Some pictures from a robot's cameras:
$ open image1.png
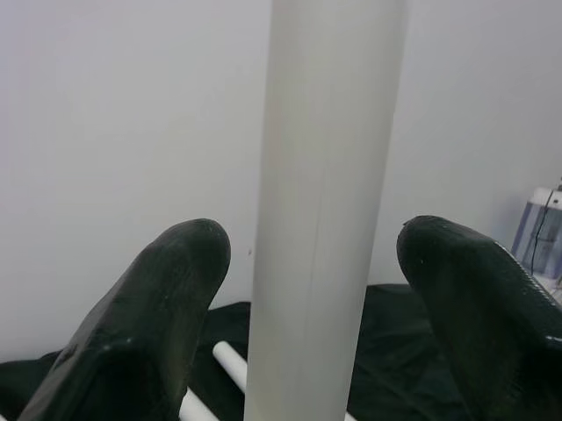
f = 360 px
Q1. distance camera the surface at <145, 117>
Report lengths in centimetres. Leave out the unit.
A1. 47.5

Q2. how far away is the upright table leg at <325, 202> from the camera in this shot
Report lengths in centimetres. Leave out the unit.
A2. 8.6

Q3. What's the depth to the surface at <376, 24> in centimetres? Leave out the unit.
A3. 7.6

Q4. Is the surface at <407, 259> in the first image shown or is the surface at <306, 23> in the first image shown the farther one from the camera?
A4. surface at <407, 259> in the first image shown

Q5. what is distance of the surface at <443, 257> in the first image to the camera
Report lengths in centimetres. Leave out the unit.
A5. 8.0

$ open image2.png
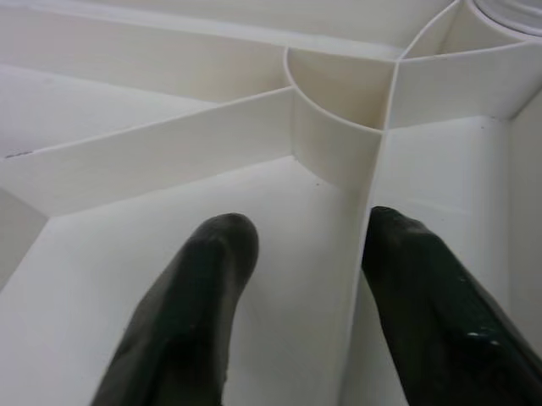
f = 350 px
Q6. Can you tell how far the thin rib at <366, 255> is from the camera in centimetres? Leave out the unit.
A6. 8.9

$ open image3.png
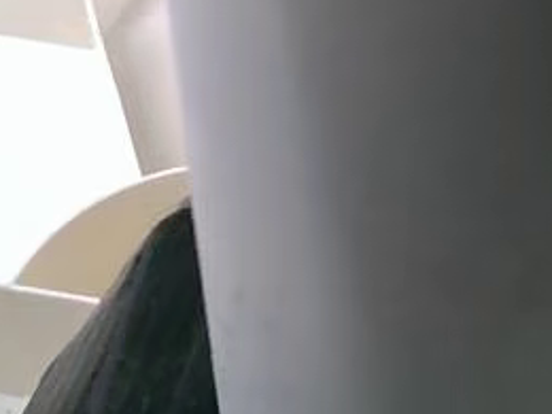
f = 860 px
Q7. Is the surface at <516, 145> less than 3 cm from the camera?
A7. no

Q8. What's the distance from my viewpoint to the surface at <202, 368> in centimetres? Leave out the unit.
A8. 6.3

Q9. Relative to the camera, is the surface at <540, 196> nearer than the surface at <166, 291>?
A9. yes

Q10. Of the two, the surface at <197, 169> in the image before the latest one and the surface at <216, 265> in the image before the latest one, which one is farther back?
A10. surface at <197, 169> in the image before the latest one

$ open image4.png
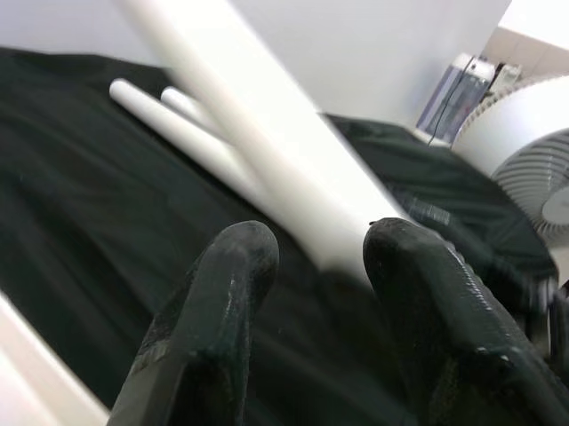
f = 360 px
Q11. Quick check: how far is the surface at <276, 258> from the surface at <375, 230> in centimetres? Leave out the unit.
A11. 2.7

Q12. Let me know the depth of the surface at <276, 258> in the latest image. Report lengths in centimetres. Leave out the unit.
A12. 9.4

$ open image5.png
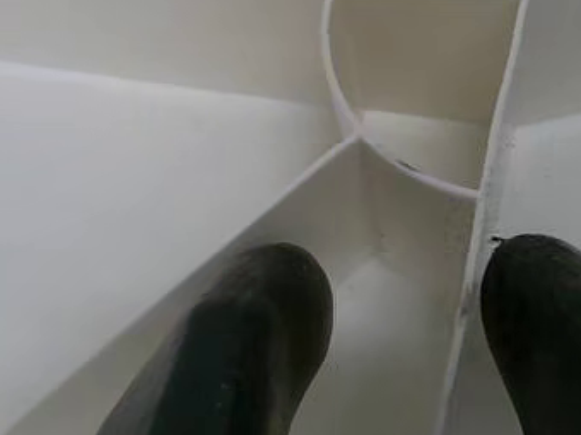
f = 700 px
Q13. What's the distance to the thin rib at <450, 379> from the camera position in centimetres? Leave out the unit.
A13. 9.6

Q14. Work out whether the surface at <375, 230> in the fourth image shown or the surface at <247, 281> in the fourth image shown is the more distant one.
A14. surface at <375, 230> in the fourth image shown

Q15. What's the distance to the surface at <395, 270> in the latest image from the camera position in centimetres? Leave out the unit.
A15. 12.4

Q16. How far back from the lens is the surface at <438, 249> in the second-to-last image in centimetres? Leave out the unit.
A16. 7.1

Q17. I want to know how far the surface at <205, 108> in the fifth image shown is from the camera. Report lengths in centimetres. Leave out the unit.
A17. 16.5

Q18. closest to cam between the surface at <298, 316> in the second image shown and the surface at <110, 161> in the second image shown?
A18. surface at <298, 316> in the second image shown

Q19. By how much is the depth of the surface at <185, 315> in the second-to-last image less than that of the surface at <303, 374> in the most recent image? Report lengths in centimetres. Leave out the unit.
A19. 2.8

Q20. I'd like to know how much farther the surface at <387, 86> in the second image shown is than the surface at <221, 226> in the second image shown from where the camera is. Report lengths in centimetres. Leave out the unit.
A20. 4.2

